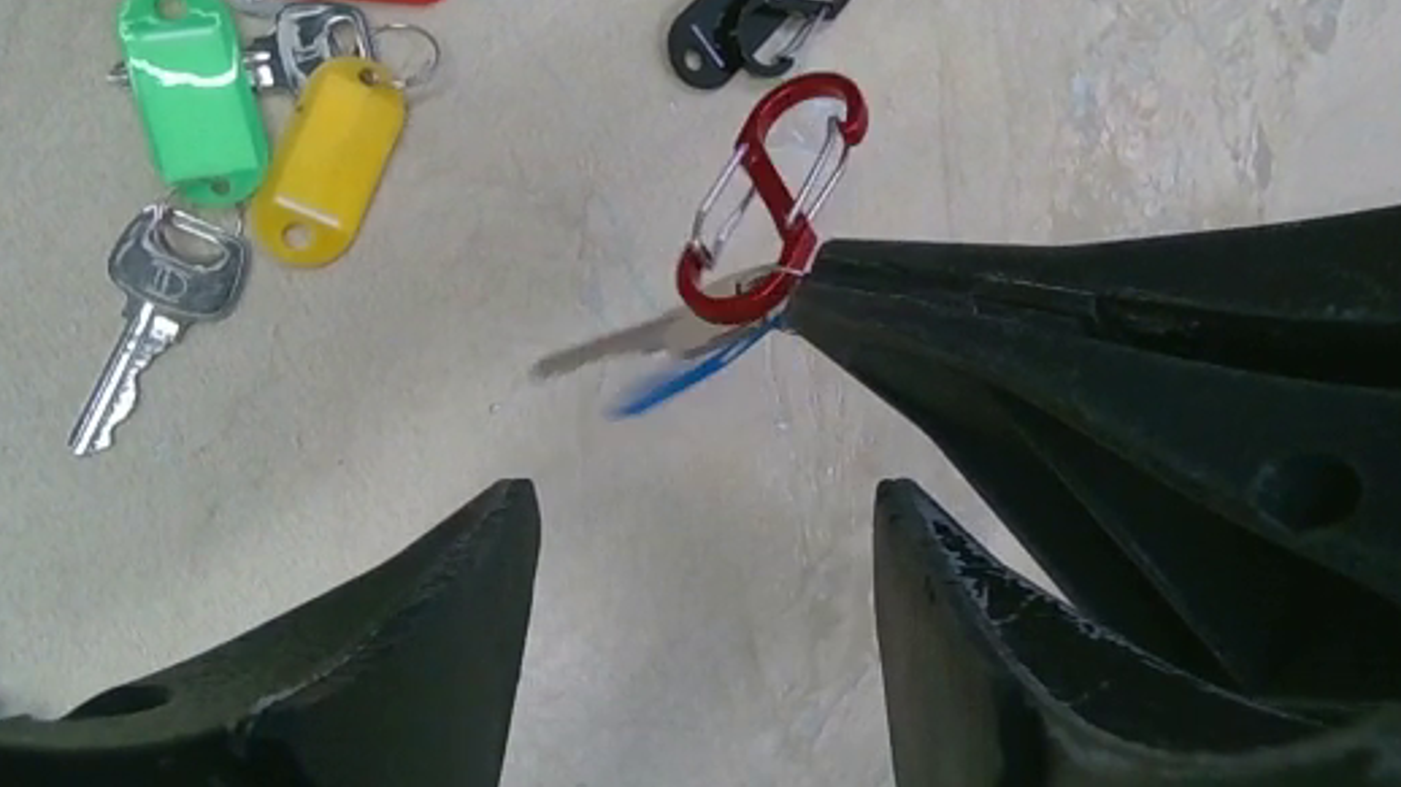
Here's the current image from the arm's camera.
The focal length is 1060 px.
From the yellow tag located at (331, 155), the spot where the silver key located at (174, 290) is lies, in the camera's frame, 28 mm left, 30 mm down and 13 mm back.
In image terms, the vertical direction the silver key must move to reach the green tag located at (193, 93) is up.
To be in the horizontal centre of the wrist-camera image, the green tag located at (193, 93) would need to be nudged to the right.
